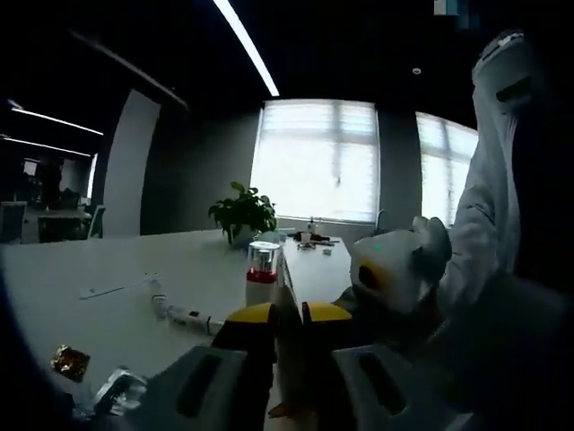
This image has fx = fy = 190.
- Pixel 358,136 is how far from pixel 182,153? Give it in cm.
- About 297.0 cm apart.
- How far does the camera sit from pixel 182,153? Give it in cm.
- Pixel 182,153 sits about 291.3 cm away.
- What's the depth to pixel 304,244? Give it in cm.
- Estimated at 117.9 cm.
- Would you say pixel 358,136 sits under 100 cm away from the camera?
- No.
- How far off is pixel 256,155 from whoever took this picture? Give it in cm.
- About 270.5 cm.
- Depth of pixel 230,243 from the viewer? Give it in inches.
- 38.1 in from the camera.
